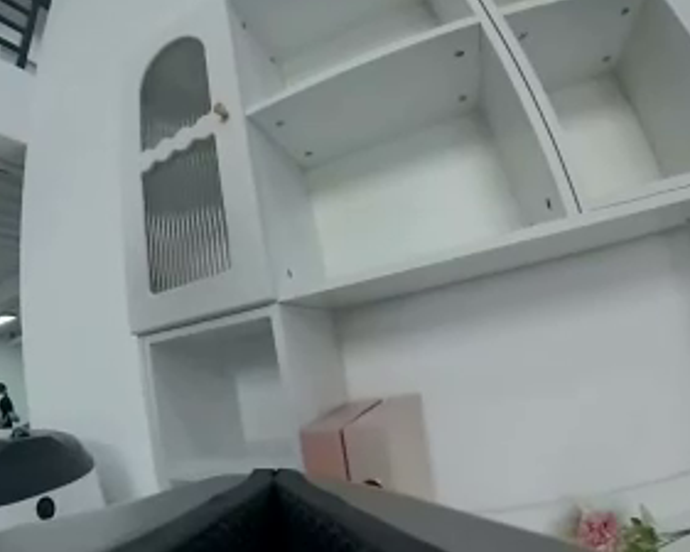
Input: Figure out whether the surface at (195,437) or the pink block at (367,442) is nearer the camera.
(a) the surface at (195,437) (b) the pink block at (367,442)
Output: b
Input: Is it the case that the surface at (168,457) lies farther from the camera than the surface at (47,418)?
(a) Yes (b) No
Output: b
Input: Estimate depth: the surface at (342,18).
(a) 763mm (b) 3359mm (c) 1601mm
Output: a
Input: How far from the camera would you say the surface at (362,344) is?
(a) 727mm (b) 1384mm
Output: a
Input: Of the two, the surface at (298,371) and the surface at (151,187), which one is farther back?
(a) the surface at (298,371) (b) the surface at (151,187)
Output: b
